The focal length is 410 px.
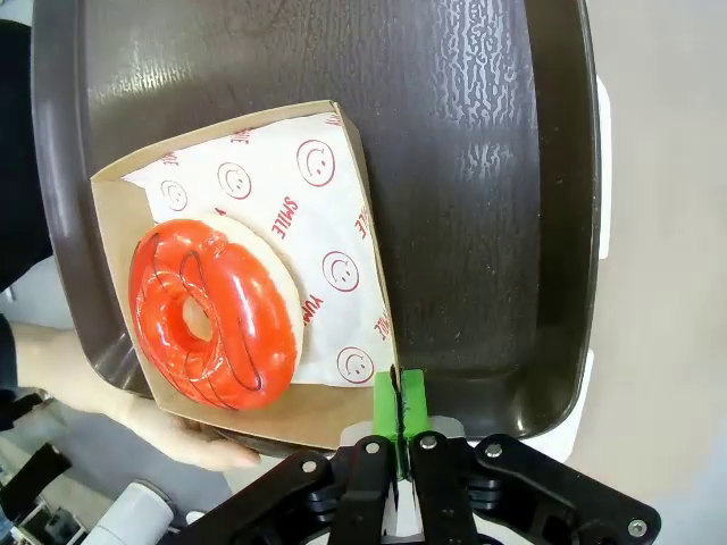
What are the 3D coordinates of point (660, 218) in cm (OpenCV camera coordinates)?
(29.4, -5.9, 32.9)

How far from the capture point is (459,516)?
2.99 inches

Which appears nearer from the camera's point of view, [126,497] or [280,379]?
[280,379]

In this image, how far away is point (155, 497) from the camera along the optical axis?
2.34 m

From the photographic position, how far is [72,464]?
275.5cm

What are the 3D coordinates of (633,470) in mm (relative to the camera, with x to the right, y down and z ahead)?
(372, 265, 436)

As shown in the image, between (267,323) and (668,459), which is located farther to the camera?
(668,459)

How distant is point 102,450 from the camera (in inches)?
95.13

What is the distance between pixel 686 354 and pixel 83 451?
3636mm

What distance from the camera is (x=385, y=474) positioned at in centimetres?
9.6

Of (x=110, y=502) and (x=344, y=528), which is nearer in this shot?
(x=344, y=528)

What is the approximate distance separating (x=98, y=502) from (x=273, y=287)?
4225 millimetres

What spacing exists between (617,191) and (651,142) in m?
0.06

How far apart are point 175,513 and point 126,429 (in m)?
0.82

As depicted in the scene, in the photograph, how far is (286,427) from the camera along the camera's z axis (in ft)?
0.60

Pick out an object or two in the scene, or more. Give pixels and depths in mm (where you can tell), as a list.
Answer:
- red donut (214, 315): 159 mm
- dark tray (489, 170)

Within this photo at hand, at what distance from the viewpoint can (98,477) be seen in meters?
2.65

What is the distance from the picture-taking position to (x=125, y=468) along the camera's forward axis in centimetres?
241.4
